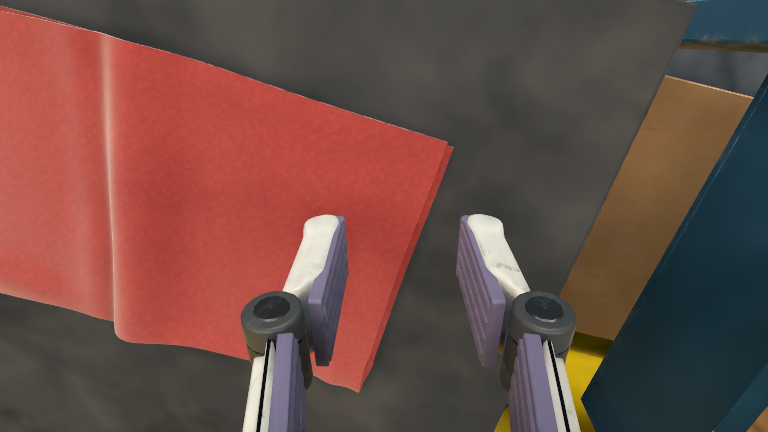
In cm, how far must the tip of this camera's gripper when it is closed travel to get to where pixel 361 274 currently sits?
7.6

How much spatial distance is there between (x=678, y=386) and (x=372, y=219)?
21.13 inches

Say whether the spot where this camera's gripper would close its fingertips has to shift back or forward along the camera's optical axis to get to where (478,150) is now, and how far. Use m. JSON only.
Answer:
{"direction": "forward", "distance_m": 0.046}

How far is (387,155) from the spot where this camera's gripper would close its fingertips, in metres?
0.064

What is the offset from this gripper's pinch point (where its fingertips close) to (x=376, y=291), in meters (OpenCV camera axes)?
(-0.010, 0.021, 0.075)

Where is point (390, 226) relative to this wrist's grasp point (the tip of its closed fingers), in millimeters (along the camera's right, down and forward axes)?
(-3, -12, 61)

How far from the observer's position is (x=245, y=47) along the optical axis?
6.74 inches

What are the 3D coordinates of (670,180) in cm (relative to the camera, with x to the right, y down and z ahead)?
(58.2, -7.2, 84.9)

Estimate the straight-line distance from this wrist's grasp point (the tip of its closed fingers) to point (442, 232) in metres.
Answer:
0.067

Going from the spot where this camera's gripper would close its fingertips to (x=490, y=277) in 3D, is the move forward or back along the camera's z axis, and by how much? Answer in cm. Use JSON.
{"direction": "back", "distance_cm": 2.4}

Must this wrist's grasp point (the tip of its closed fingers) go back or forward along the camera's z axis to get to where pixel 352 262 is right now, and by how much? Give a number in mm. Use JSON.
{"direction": "forward", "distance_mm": 71}

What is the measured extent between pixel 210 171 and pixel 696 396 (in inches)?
23.08

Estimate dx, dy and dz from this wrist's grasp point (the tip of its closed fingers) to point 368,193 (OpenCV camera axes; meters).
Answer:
(-0.013, -0.027, 0.056)

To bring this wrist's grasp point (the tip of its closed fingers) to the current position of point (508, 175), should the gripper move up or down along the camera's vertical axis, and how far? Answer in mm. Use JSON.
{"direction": "up", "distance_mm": 35}

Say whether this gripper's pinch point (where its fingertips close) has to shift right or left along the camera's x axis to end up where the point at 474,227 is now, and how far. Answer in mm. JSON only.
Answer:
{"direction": "right", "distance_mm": 22}

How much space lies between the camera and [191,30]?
17.0 cm

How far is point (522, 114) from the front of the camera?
174mm

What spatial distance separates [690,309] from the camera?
530 mm

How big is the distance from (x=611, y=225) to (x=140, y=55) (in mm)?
938

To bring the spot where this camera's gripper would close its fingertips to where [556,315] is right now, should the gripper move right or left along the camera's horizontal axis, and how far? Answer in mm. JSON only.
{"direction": "right", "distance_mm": 34}
